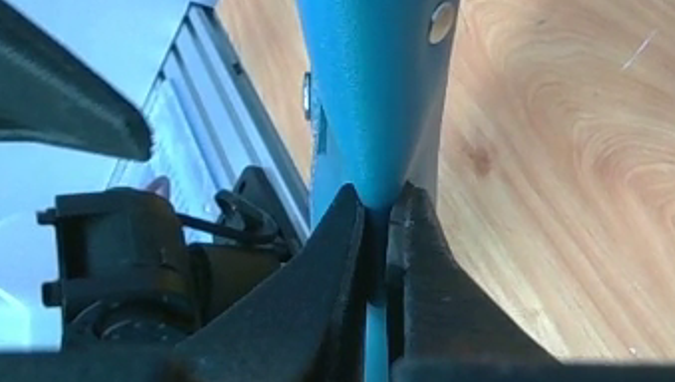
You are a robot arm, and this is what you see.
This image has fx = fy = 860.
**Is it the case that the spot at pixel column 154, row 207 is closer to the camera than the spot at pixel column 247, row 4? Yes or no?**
Yes

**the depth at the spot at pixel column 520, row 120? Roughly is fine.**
Roughly 16 in

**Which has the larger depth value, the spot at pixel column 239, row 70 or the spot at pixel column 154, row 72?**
The spot at pixel column 154, row 72

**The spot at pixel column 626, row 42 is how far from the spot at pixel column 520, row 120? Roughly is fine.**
Roughly 3 in

